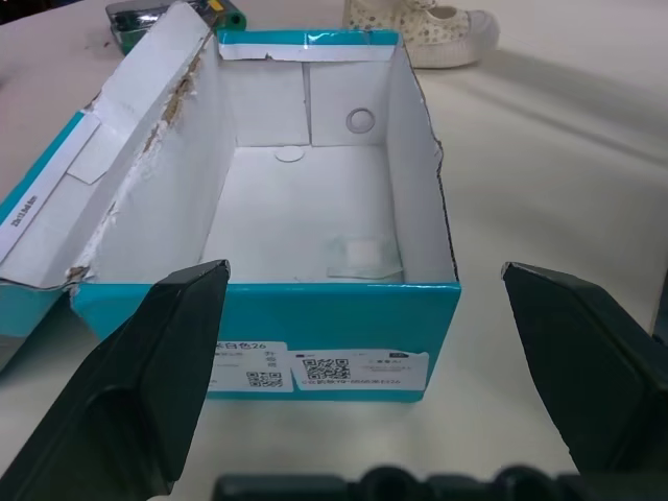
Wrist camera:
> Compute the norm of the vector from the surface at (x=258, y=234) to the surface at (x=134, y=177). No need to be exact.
11 centimeters
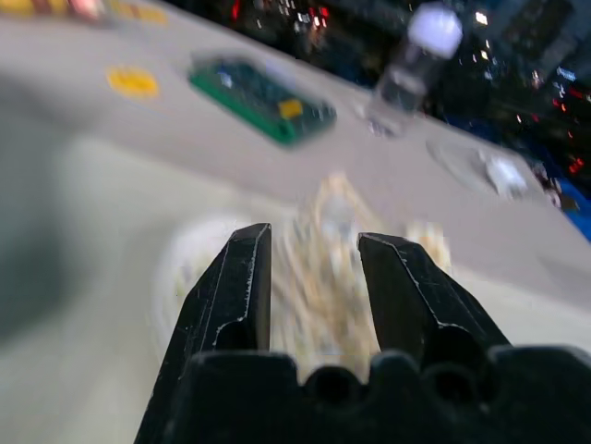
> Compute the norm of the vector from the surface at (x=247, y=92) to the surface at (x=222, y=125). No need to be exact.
6 centimeters
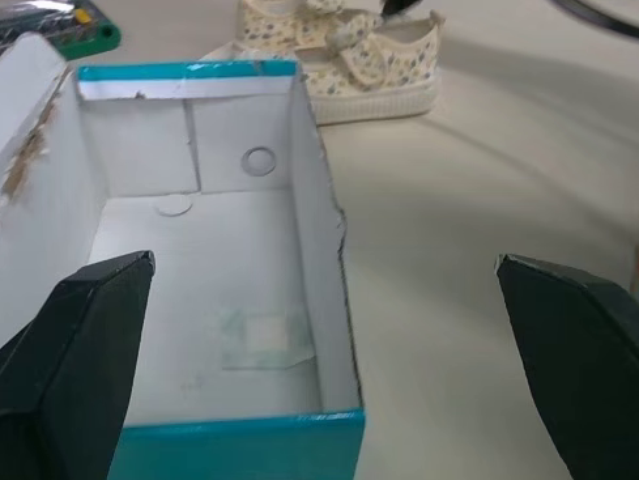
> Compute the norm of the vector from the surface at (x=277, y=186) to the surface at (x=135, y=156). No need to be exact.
9 centimeters
